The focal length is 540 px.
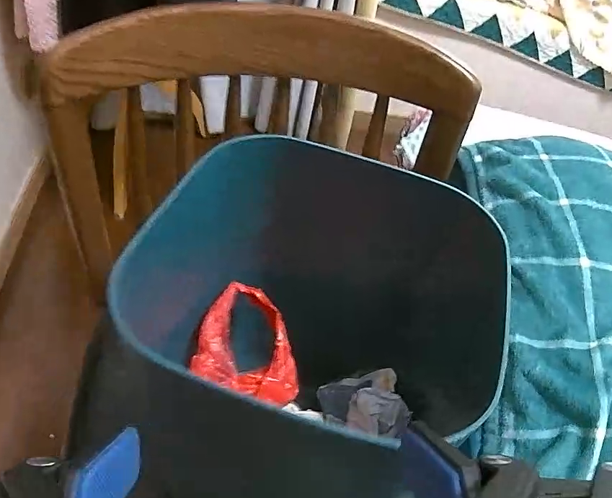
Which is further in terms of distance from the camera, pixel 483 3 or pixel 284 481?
pixel 483 3

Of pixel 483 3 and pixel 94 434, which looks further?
pixel 483 3

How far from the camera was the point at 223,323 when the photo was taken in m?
0.438

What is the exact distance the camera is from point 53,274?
1.195 metres

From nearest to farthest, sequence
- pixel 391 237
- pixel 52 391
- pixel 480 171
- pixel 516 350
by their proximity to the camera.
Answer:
pixel 391 237, pixel 516 350, pixel 480 171, pixel 52 391

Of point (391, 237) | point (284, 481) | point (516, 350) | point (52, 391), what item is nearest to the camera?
point (284, 481)

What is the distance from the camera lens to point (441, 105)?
0.537m

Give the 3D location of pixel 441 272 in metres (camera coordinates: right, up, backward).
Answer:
(0.106, -0.017, -0.416)

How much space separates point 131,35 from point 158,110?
1.222m

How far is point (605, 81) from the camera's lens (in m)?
1.533

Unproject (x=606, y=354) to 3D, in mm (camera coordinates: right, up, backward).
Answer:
(311, -99, -488)

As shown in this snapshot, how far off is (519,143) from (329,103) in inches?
32.59

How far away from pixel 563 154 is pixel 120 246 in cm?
102.1

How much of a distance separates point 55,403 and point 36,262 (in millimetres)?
398

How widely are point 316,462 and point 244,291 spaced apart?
227 millimetres

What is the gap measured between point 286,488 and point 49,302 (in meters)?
1.017

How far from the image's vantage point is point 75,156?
0.510 meters

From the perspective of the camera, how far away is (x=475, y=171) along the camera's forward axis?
70.6 cm

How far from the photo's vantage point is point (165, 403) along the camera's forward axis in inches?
10.80

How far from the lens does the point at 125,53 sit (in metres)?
0.470

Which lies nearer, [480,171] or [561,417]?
[561,417]

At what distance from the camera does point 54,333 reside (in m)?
1.087

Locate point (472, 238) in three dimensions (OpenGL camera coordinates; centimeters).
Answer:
(12.1, 0.9, -38.3)
